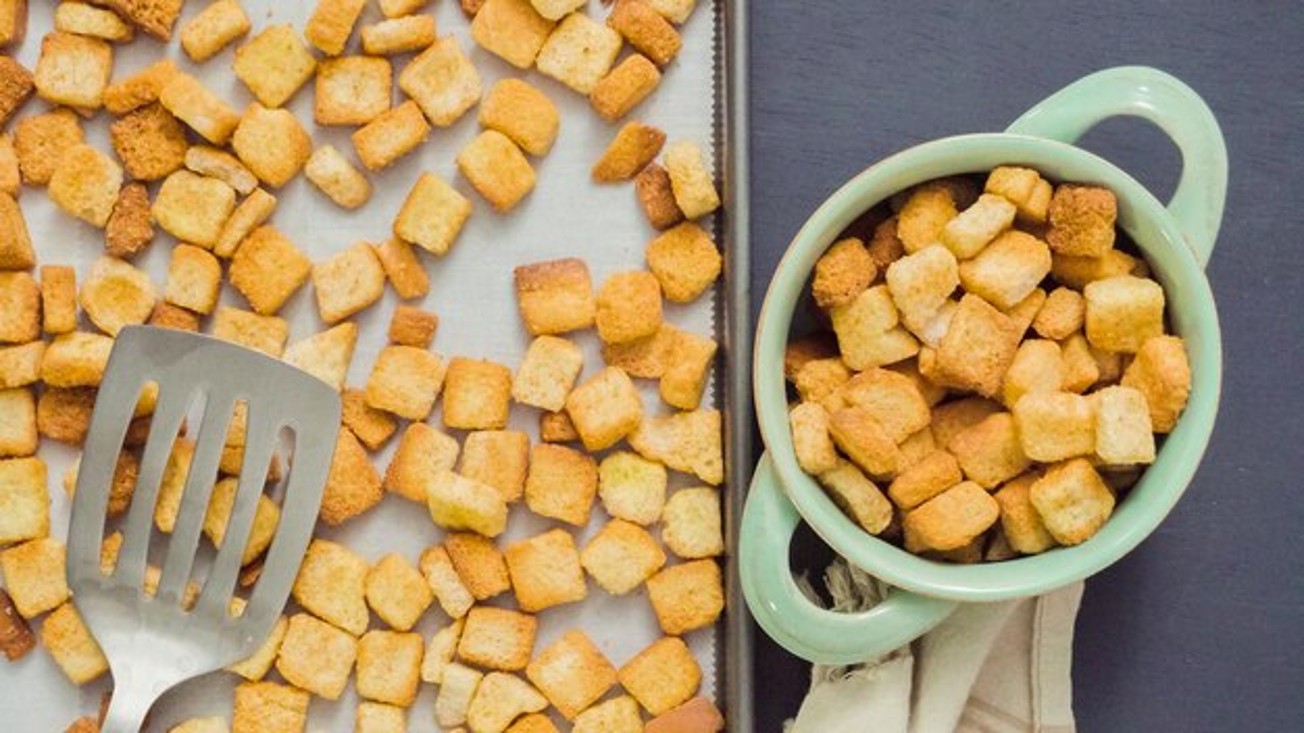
Q: Guess how far the bowl rim at (1152, 479) is from the lens. Report lengths in inches. Leave out the unit.
A: 25.6
Q: Distance, the bowl rim at (1152, 479) to the green ceramic bowl at (1186, 313)? Report lengths in inches. Leave out the unit.
A: 1.9
Q: what depth is the bowl handle at (1161, 113) at
Report lengths in inches. Leave out the unit.
A: 25.3
Q: How far does point (1073, 171) lie from the point of view of this shot? Report lengths in inches. Leave out the unit.
A: 25.6
Q: Distance, the bowl handle at (1161, 113) to the bowl filled with crouton at (986, 367)? Report lengths in inches. Leave out the unit.
A: 3.5
Q: How far is it from point (882, 525) over to point (400, 367)? Report lengths in inches. Leave out the unit.
A: 6.4
Q: Depth estimate for the bowl filled with crouton at (986, 367), please. Report lengths in inches. Leave out the unit.
A: 25.7
Q: What distance separates the green ceramic bowl at (1186, 313) from the camera? Report lengths in inches. Leave out the unit.
A: 25.5
